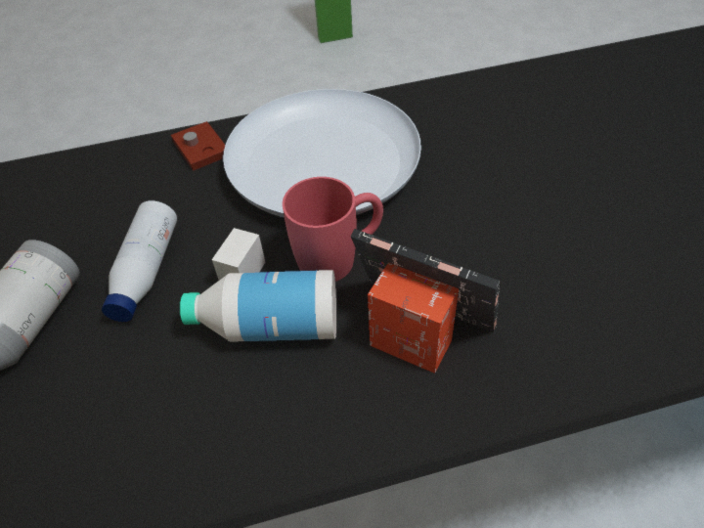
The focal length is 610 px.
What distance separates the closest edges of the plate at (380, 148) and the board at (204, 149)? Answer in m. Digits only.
0.012
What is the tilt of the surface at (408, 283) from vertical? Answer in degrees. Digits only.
90
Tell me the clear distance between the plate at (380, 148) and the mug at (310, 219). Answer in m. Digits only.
0.006
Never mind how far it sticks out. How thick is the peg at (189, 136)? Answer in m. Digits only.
0.017
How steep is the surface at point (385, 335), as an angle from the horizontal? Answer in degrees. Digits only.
90
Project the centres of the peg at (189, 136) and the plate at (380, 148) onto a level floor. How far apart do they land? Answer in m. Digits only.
0.176
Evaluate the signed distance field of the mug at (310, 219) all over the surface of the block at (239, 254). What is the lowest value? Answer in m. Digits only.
0.032
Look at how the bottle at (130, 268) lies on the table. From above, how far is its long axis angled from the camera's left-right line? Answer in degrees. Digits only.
85
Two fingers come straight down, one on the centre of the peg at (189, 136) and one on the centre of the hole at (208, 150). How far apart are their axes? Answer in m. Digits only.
0.029
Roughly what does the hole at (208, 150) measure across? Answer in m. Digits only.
0.014
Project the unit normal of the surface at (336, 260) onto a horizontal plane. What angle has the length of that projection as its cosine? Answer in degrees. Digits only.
4
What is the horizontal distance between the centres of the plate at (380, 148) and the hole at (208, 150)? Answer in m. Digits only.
0.149
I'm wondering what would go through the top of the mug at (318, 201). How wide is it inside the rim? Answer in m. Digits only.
0.066
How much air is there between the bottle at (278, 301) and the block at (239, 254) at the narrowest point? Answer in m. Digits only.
0.008
